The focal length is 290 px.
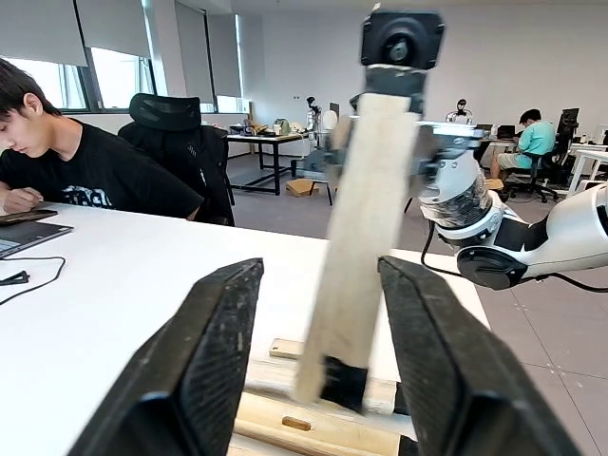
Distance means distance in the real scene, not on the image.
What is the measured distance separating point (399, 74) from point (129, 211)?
0.964m

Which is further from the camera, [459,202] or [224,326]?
[459,202]

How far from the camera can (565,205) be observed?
0.941ft

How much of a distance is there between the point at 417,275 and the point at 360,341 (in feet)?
0.141

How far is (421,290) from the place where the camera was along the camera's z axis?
0.071 metres

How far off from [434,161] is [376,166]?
53 mm

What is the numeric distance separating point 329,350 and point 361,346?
1.2 centimetres

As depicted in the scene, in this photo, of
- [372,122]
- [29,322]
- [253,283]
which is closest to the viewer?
[253,283]

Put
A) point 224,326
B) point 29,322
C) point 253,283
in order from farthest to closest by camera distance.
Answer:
point 29,322 > point 253,283 > point 224,326

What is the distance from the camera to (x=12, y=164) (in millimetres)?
854

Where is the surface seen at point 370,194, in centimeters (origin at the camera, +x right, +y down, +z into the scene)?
(2.5, -2.2, 12.2)

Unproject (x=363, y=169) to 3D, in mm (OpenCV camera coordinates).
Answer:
(23, -33, 125)

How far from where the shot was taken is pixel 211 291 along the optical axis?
72 millimetres

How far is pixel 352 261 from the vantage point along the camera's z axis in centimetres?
11.3

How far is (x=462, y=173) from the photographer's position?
0.861ft

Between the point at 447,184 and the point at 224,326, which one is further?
the point at 447,184

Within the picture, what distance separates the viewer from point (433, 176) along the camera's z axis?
157 millimetres

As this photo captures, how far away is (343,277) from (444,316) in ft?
0.171

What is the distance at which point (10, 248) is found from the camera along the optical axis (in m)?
0.612

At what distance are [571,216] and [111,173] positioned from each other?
41.20 inches

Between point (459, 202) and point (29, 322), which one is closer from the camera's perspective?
point (459, 202)

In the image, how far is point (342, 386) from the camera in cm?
10.9

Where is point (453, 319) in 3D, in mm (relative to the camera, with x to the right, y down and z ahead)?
(31, 16, 62)
